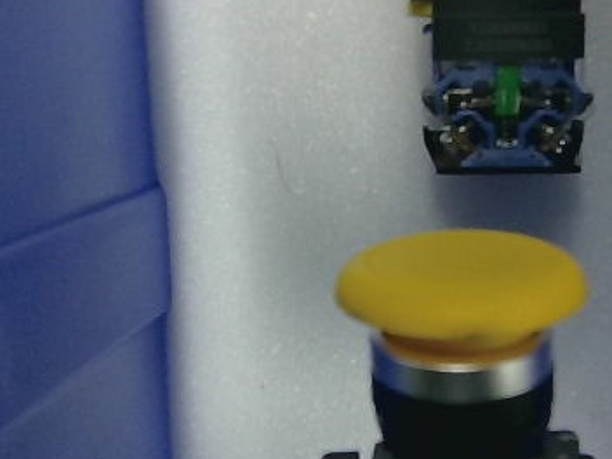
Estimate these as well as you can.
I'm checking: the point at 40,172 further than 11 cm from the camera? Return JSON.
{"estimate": true}
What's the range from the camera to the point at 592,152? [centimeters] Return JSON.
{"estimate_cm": 19.6}
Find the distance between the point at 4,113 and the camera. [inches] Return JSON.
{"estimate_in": 5.7}
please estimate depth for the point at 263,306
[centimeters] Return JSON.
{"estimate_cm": 21.6}
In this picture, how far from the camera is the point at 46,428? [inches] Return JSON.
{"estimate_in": 6.3}
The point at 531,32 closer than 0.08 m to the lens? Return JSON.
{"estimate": false}
